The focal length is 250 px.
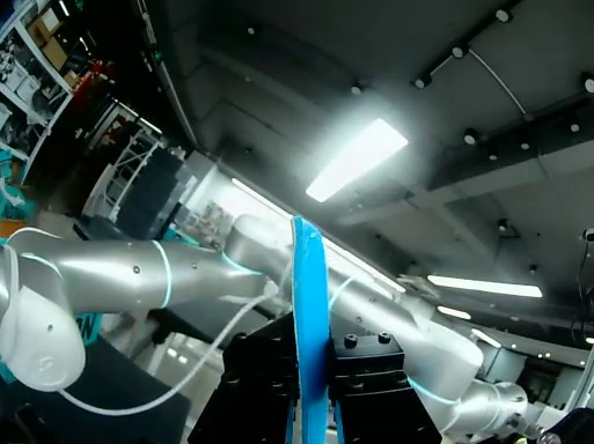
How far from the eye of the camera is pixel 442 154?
7.178 feet

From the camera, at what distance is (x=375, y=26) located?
1404 millimetres

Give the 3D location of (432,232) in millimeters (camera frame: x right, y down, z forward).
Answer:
(2104, 165, 3403)

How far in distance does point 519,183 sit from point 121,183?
5.75 m

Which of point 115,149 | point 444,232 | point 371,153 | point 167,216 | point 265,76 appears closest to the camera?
point 167,216

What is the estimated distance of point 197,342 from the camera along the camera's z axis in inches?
43.44

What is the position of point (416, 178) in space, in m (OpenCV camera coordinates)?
(1.471, -0.548, 2.754)

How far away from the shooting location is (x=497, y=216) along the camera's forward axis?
237.3 cm

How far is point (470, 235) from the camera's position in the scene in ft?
8.82

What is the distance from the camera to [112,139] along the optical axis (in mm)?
3735

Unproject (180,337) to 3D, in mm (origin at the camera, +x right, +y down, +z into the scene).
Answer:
(-636, 608, 1099)

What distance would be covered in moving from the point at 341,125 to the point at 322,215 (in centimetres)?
231.0

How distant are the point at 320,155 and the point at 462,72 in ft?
7.99

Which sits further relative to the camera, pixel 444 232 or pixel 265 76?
pixel 444 232

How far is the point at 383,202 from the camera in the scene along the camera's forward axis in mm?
3337

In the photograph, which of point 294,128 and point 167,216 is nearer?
point 167,216

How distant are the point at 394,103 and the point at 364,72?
1.404 ft

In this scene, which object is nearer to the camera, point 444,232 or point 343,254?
point 444,232

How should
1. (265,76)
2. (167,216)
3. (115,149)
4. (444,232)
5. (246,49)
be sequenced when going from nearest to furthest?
1. (167,216)
2. (246,49)
3. (265,76)
4. (444,232)
5. (115,149)

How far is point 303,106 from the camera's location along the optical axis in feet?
9.37

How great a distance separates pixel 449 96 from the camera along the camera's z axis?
1577 millimetres

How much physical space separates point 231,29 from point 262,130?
6.035 feet

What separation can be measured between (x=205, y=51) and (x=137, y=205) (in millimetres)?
2511
